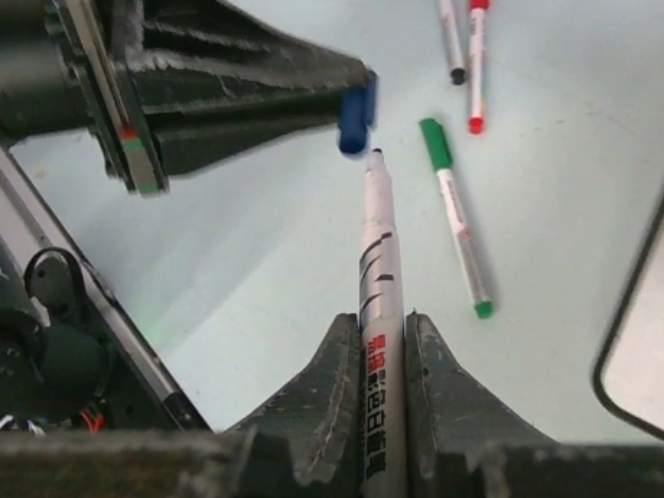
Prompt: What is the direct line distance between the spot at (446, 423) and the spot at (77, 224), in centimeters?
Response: About 47.2 centimeters.

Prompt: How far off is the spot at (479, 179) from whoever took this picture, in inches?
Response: It's about 15.4 inches away.

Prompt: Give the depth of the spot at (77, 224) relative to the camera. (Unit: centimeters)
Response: Roughly 50.0 centimeters from the viewpoint.

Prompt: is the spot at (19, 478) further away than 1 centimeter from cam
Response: Yes.

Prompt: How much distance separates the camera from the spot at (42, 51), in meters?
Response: The depth is 0.229 meters.

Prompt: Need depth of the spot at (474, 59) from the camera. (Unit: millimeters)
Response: 416 millimeters.

